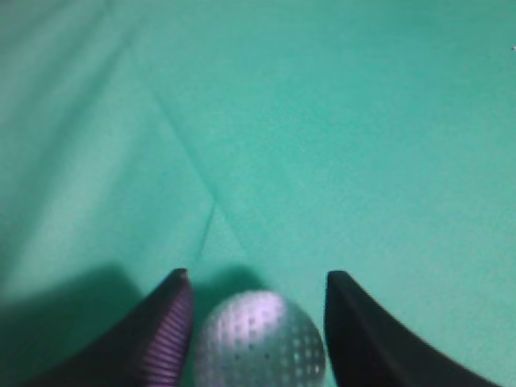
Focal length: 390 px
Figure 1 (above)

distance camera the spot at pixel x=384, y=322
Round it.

3 in

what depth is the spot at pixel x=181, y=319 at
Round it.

4 in

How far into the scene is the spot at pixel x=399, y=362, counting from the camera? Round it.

3 in

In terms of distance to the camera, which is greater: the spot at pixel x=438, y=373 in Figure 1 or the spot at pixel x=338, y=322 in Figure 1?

the spot at pixel x=338, y=322 in Figure 1

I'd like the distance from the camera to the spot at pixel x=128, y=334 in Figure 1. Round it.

3 in

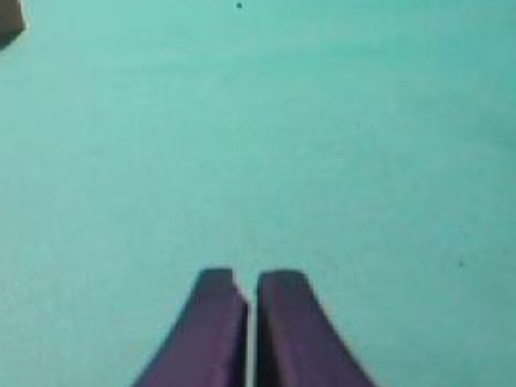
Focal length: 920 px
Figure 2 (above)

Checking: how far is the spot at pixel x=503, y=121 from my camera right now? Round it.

13 in

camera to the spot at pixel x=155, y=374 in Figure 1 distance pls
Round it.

3 in

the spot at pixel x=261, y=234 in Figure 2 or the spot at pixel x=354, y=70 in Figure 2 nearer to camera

the spot at pixel x=261, y=234 in Figure 2

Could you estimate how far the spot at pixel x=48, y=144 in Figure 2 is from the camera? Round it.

14 in

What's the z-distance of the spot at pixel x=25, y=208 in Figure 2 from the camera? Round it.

13 in

